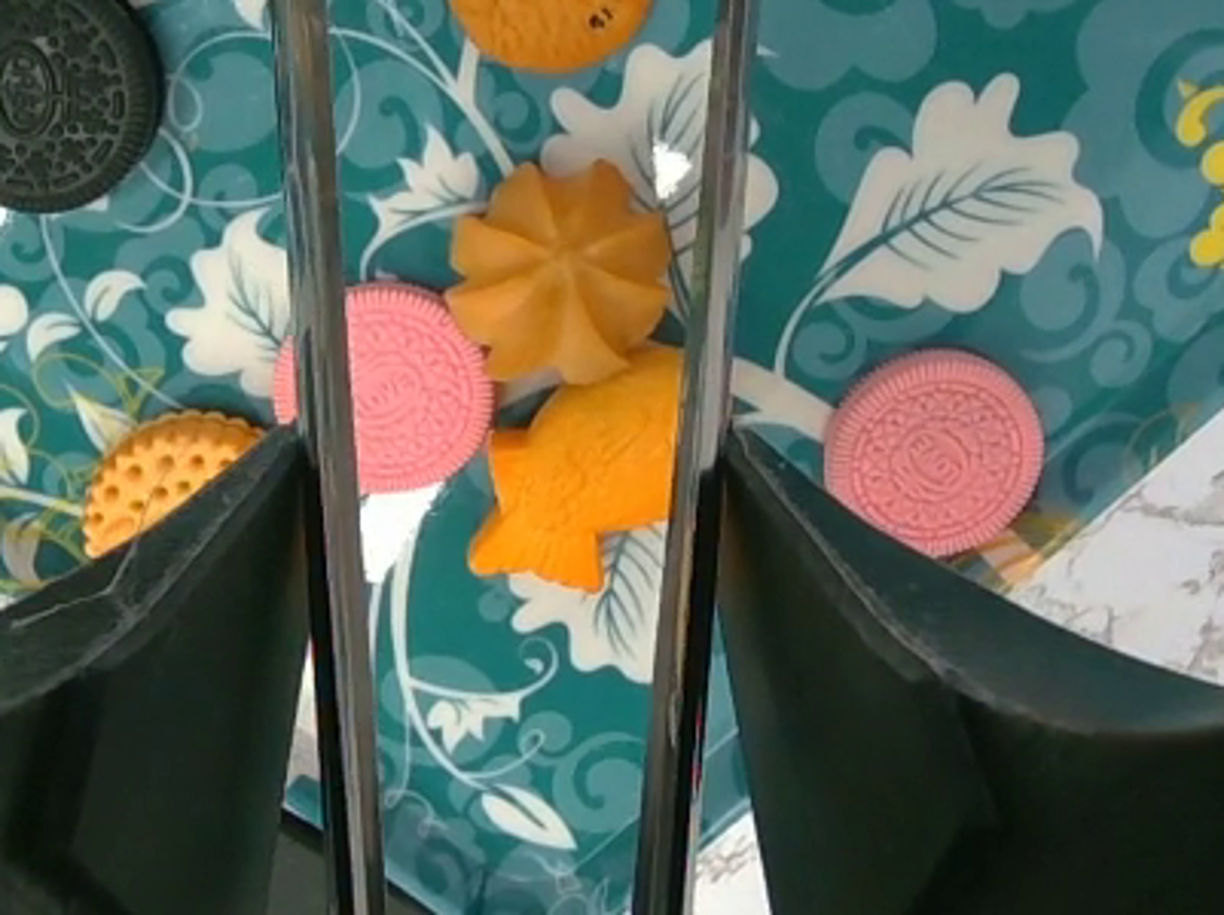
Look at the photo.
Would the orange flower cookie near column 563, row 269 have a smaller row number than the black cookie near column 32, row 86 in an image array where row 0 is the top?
No
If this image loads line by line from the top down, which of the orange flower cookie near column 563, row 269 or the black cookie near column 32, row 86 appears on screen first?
The black cookie
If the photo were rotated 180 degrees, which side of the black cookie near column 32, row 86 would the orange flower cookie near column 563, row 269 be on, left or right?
Left
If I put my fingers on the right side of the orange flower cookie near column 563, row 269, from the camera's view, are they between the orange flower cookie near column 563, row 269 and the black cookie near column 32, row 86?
No
